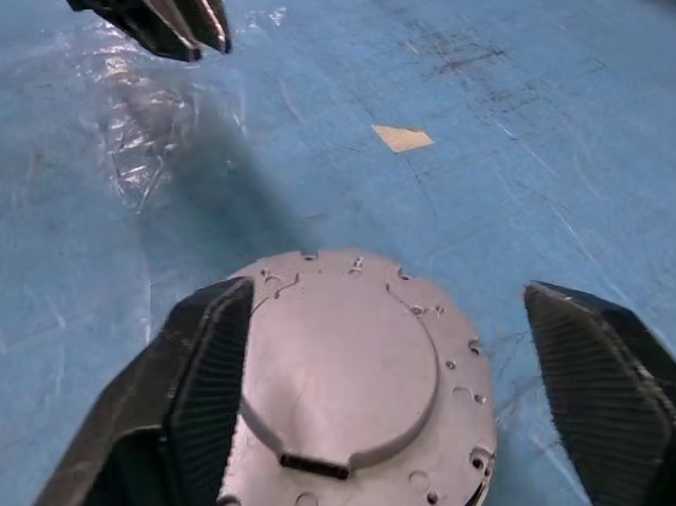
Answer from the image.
what is distance of pixel 239,159 to the camera
About 10.3in.
Tell me how far into the scene the lid near 337,363 sits, measured from the camera.
About 5.1in.
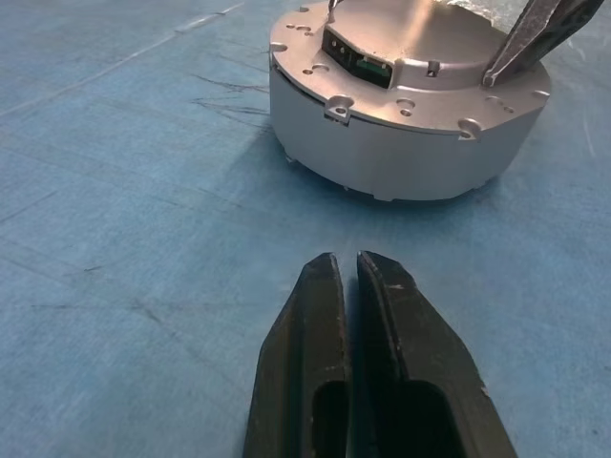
what is distance of pixel 460,104 to the camera
About 4.2in.
Tell me how far into the scene pixel 320,27 sits, measured from the camera.
About 5.1in.
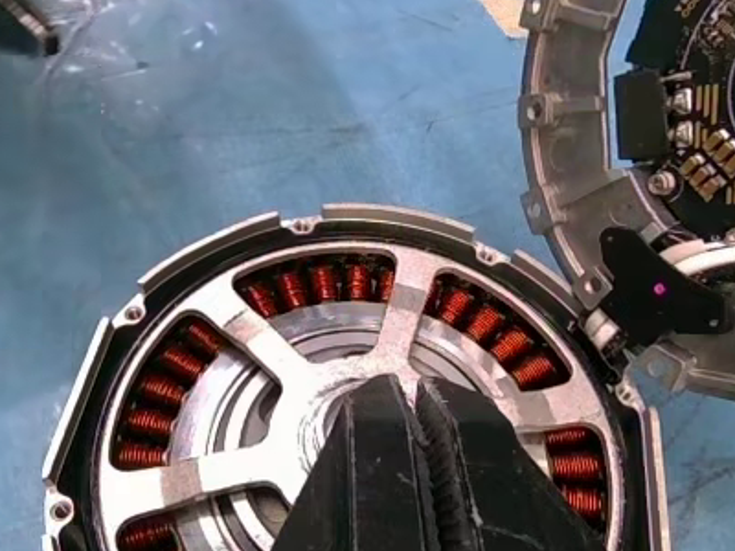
what is distance of the spoked rotor near 355,375 to the camera
About 4.3in.
Tell me how far into the scene pixel 324,213 sits, measured from the camera.
About 5.1in.
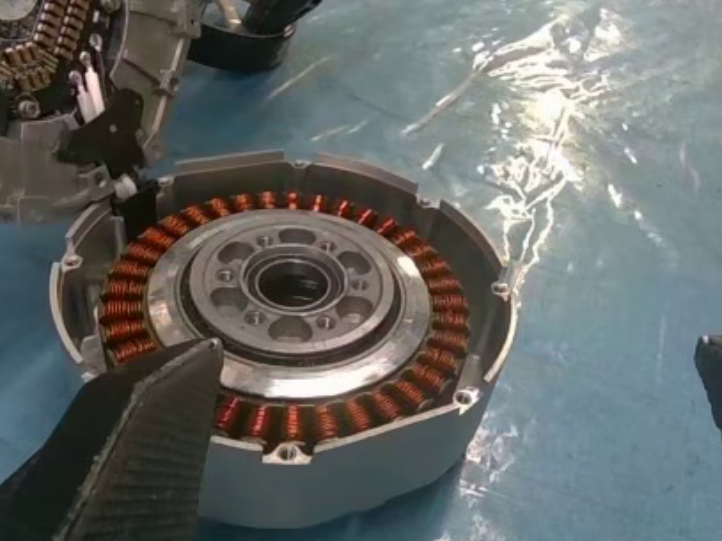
what is distance of the housing near 291,327 to the camera
About 5.5in.
Tell me how far into the scene pixel 414,460 sits, measured from the camera.
About 5.0in.
